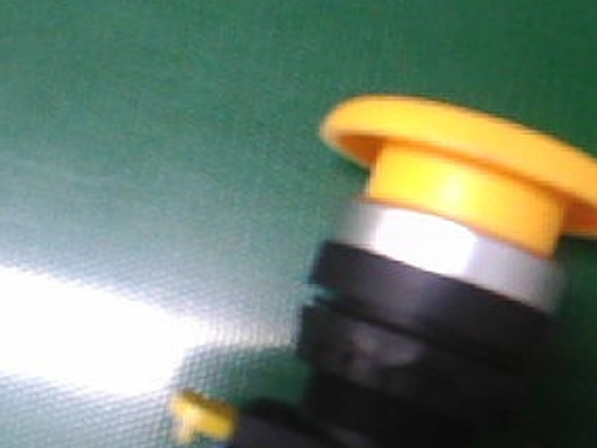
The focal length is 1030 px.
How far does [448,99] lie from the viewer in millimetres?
148

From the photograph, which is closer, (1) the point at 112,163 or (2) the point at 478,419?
(2) the point at 478,419

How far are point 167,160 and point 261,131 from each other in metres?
0.014

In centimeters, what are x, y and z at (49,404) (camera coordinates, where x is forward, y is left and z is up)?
(14.3, 3.5, -2.5)

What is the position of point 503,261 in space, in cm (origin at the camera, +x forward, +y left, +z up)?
(11.4, -2.2, -0.4)

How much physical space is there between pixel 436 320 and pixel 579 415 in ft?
0.132

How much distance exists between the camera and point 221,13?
0.497ft

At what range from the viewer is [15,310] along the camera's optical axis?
14.5 centimetres

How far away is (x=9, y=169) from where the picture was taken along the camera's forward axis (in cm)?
14.8

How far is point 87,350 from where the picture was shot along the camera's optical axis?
144 mm

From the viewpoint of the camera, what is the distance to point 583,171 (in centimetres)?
11.6

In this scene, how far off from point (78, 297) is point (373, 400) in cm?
5.2

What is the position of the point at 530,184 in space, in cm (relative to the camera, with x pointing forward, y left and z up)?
(11.7, -2.6, 0.4)

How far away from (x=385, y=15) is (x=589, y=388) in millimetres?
60

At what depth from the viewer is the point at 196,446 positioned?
0.463ft

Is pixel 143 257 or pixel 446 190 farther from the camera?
pixel 143 257

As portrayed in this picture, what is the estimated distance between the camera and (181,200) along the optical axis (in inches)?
5.79

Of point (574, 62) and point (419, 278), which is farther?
point (574, 62)

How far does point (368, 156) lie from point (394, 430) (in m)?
0.040

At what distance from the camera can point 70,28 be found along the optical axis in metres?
0.152
